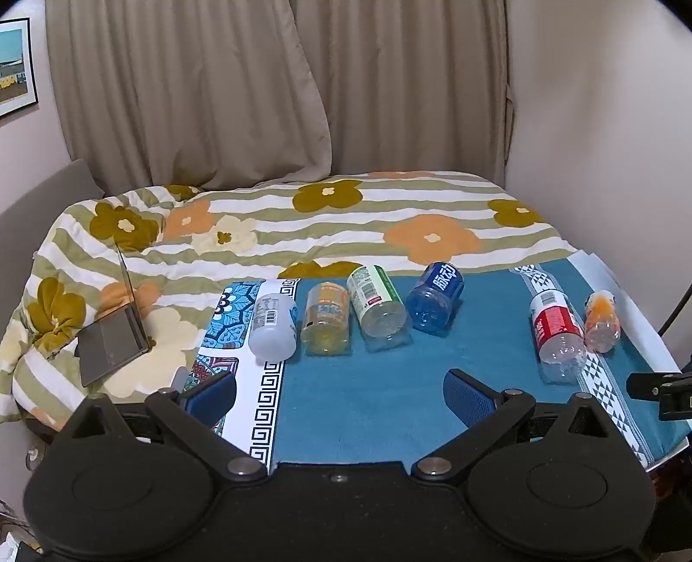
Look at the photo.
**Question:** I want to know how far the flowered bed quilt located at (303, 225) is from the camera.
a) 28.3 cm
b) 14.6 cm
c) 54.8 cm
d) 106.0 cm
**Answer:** d

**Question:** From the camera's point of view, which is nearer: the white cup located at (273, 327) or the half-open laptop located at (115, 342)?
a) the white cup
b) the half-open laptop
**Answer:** a

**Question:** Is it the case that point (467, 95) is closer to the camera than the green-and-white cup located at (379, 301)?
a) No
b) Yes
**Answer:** a

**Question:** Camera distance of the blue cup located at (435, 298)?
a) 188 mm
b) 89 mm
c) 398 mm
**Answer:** c

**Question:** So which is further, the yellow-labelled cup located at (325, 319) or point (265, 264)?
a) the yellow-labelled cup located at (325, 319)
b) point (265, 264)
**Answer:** b

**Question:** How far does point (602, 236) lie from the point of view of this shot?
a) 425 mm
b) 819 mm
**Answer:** b

